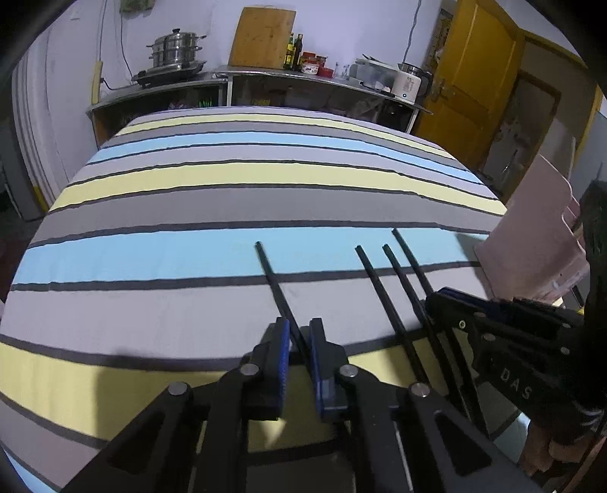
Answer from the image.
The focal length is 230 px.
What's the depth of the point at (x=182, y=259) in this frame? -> I'd estimate 14.5 centimetres.
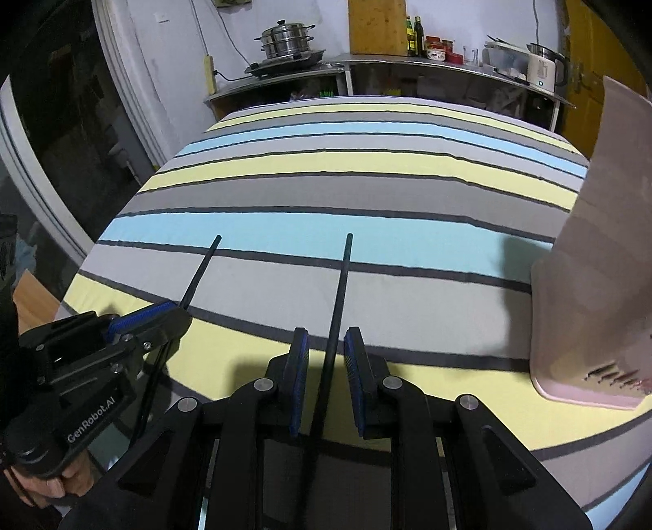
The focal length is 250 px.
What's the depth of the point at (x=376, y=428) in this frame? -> I'd estimate 6.8 centimetres.
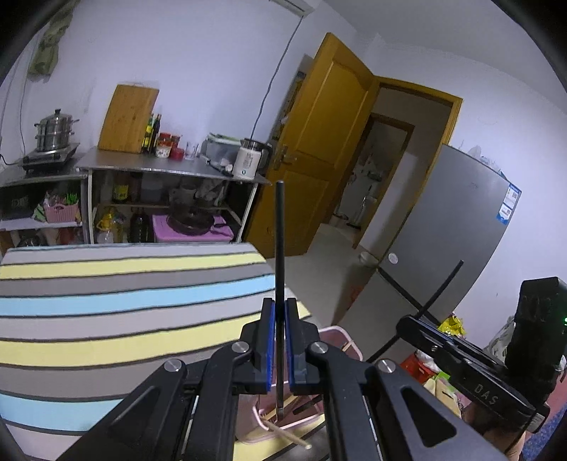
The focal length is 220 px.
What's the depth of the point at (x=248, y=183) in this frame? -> I'd estimate 157.5 centimetres.
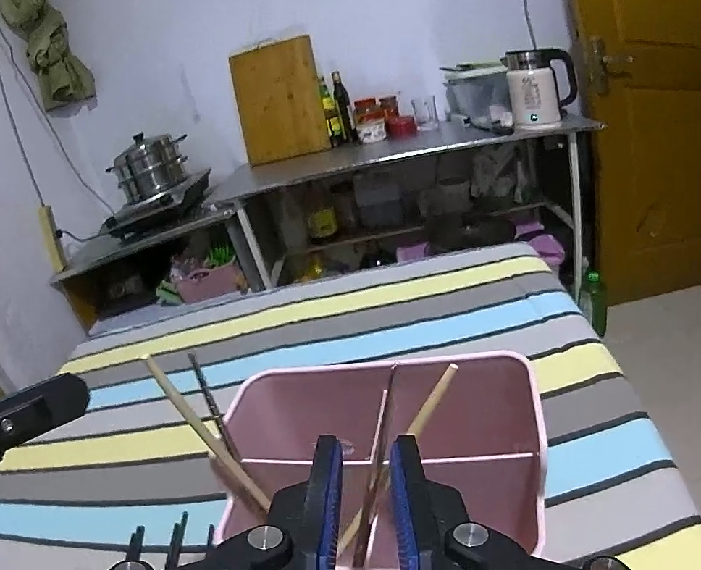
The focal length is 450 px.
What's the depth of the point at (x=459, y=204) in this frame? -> I'd estimate 155.2 centimetres.
